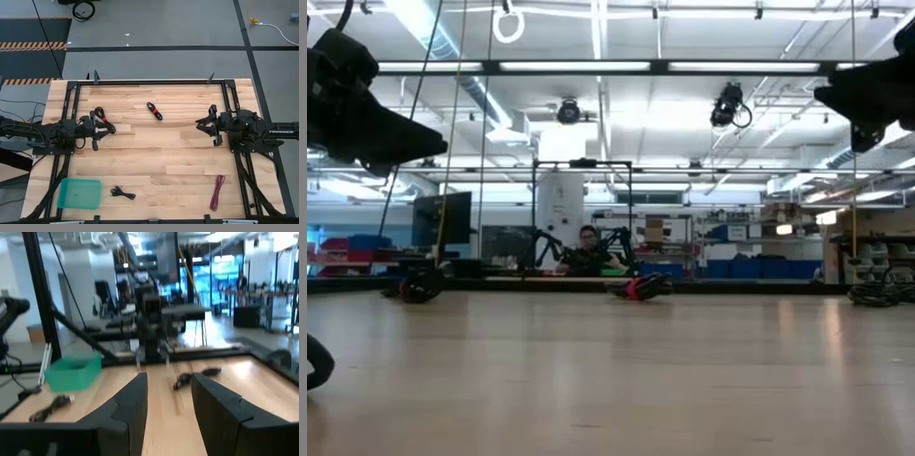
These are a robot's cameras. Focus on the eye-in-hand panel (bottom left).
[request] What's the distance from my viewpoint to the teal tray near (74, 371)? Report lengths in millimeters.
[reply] 565
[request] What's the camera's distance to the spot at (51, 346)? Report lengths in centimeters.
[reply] 73.7
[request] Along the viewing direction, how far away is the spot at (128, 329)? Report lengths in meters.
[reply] 0.599
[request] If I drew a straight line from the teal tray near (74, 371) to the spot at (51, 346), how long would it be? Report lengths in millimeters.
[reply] 236
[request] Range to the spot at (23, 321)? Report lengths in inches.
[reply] 198.8
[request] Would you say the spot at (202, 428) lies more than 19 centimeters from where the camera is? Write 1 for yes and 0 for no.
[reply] 0
